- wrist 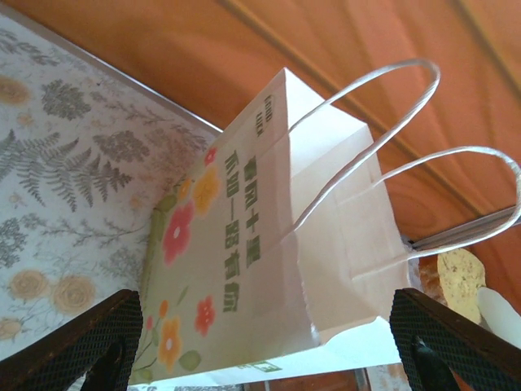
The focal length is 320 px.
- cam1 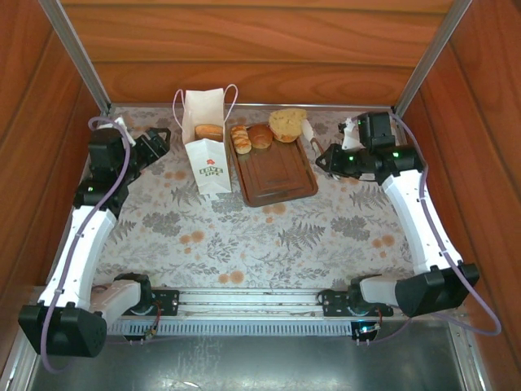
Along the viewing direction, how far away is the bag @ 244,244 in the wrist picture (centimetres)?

22.1

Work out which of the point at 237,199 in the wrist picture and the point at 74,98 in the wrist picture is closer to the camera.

point at 237,199 in the wrist picture

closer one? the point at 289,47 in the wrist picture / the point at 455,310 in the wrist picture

point at 455,310 in the wrist picture

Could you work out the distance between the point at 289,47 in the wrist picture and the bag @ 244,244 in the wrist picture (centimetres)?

37.9

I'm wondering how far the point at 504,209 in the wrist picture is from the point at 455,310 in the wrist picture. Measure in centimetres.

62.5

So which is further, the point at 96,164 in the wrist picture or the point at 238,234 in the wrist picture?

point at 96,164 in the wrist picture

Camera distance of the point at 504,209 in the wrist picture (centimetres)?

80.4

